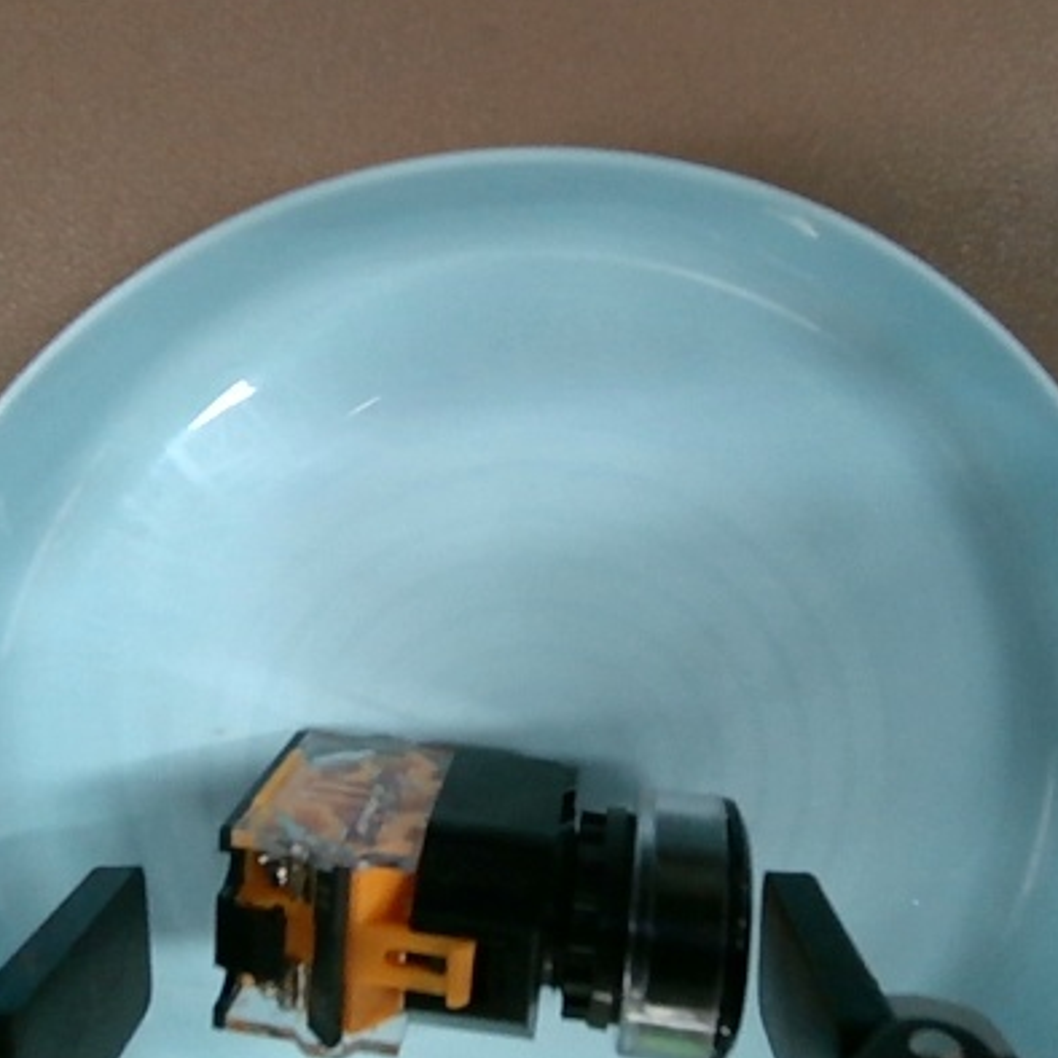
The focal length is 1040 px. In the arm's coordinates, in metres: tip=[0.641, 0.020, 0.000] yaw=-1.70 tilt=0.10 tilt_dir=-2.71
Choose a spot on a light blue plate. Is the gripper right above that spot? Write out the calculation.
Light blue plate: at (602, 457)
Spot straight below the gripper: (453, 928)
Error right in the picture ≈ 0.024 m
Error up in the picture ≈ 0.075 m
Picture right, in the arm's axes = (cos(yaw), sin(yaw)) = (cos(-1.70), sin(-1.70)) = (-0.129, -0.992)
Picture up, in the arm's axes = (-sin(yaw), cos(yaw)) = (0.992, -0.129)
Move = error right * picture right + error up * picture up = 0.024 * (-0.129, -0.992) + 0.075 * (0.992, -0.129) = (0.071, -0.033) m
New position = tip + move = (0.641, 0.020) + (0.071, -0.033) = (0.712, -0.013) m
Length of the move = sqrt(0.071^2 + (-0.033)^2) = 0.078 m
Lined up (within 0.02 m)? 0.078 >= 0.02, so no
